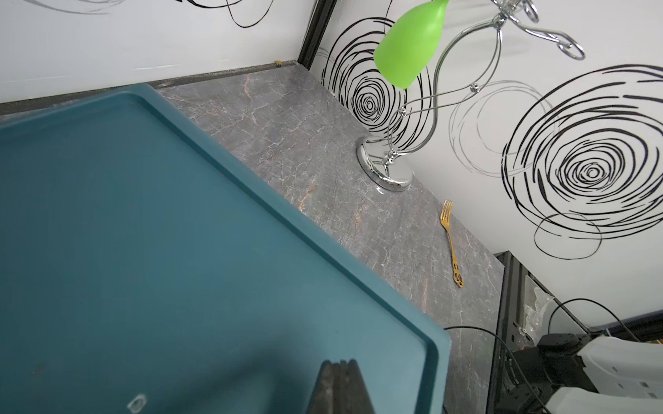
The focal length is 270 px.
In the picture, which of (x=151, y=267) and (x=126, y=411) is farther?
(x=151, y=267)

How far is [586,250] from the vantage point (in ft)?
1.926

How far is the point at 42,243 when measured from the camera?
9.1 cm

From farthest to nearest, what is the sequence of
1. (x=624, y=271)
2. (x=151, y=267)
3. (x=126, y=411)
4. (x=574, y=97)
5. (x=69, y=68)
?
1. (x=624, y=271)
2. (x=574, y=97)
3. (x=69, y=68)
4. (x=151, y=267)
5. (x=126, y=411)

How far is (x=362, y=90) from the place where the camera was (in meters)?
0.726

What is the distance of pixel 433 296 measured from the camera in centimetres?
47.0

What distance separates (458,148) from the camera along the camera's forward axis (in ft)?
2.129

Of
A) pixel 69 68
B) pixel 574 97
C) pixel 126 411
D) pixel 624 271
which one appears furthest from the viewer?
pixel 624 271

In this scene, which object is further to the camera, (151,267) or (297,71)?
(297,71)

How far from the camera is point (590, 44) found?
466 millimetres

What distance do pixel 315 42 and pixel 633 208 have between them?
31.28 inches

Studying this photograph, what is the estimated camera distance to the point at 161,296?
0.096 meters

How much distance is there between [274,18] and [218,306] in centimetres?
65.6

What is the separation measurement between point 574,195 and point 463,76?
34.1 cm

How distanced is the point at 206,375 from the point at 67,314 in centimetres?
4.6

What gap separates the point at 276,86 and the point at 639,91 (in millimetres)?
676

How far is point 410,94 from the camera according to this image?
2.177 feet

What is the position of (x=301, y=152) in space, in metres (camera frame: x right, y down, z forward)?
(-0.058, -0.098, 0.522)

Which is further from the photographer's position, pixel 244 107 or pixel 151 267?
pixel 244 107

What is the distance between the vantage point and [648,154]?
0.478m

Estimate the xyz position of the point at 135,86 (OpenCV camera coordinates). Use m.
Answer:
(-0.097, -0.055, 0.137)

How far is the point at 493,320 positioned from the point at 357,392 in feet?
1.858

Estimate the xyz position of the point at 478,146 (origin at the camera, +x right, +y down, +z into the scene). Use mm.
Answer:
(350, -132, 624)
